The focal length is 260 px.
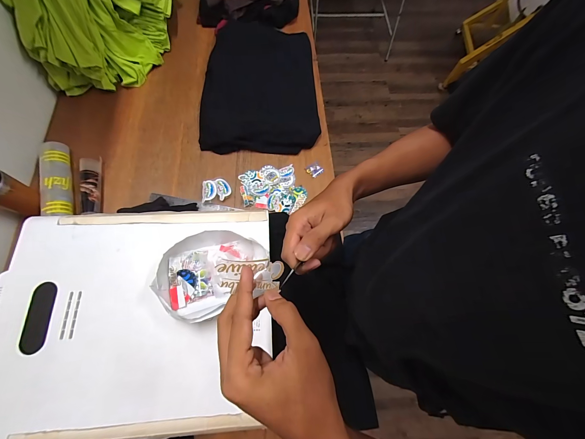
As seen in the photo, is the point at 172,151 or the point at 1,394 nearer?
the point at 1,394

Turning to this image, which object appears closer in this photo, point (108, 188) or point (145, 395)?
point (145, 395)

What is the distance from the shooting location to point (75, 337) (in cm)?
45.9

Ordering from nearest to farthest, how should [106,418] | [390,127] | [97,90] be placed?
[106,418] < [97,90] < [390,127]

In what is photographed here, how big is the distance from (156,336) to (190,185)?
42.7 cm

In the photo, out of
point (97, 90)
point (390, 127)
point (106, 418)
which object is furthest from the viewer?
point (390, 127)

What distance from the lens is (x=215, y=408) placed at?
437mm

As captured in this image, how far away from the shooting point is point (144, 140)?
81.0 cm

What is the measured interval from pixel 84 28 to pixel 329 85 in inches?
63.22

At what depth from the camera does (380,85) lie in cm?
204.2

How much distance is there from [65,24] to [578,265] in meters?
1.166

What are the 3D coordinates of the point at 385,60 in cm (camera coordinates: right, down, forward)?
(79.4, -135.4, 217.0)

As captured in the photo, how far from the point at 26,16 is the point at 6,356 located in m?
0.847

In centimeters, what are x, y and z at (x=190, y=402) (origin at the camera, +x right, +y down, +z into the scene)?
(-17.5, 31.3, 43.7)

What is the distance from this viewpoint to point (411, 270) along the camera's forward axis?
0.342 metres

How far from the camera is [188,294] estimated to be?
47.6 cm

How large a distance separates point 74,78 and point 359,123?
1639mm

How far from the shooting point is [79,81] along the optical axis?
836mm

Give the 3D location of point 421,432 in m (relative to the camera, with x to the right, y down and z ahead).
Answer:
(0.613, 1.015, 1.217)

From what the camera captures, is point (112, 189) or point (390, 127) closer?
point (112, 189)

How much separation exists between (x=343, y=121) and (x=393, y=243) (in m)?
1.723

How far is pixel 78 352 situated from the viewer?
45.1 cm

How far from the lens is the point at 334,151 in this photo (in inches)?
69.40
